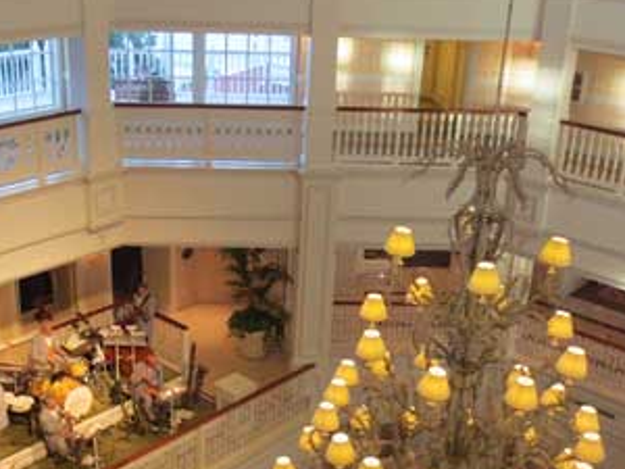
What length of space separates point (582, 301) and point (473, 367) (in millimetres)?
9303

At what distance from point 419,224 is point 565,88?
2.28 metres

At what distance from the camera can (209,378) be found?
12.1m

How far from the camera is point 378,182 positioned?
36.7ft

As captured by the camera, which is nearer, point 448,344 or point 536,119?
point 448,344

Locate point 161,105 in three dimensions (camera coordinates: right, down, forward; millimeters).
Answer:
(-1719, -1464, 10469)

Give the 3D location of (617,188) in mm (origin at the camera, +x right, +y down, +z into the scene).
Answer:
(3399, -506, 10637)

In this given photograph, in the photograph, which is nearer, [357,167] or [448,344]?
[448,344]

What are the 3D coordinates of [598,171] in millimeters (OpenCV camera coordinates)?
(3233, -702, 10774)

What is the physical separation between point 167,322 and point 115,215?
2010 mm

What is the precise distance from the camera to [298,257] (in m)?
11.2

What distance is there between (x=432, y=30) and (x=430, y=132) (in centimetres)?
118

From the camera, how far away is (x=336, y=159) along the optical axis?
11.1 m

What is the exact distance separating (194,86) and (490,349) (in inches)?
289

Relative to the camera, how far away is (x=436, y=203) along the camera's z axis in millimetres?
11333

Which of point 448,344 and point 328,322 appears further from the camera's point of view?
point 328,322

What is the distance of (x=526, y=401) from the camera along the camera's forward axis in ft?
17.6

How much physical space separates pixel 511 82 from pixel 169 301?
5931 millimetres

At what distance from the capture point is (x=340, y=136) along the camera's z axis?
11.1 meters

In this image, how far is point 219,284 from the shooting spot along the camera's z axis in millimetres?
14447

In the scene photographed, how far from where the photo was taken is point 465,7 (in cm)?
1070
